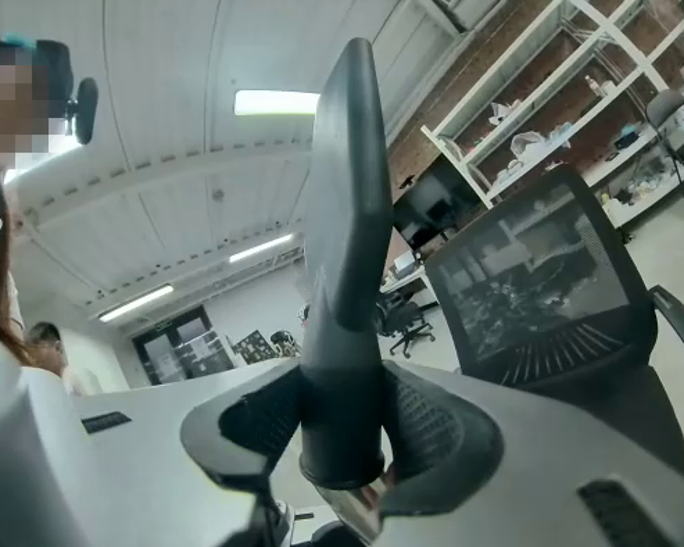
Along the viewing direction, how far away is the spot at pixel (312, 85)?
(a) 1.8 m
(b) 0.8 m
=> (a) 1.8 m
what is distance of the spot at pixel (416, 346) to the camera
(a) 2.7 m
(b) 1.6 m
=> (a) 2.7 m
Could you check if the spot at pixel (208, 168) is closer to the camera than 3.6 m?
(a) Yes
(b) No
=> (a) Yes
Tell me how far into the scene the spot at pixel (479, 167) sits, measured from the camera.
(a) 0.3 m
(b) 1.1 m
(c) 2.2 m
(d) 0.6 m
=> (c) 2.2 m
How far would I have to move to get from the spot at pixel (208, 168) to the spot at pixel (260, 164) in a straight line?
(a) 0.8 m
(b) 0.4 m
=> (a) 0.8 m
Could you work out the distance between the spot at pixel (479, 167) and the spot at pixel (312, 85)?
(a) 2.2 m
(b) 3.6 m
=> (a) 2.2 m
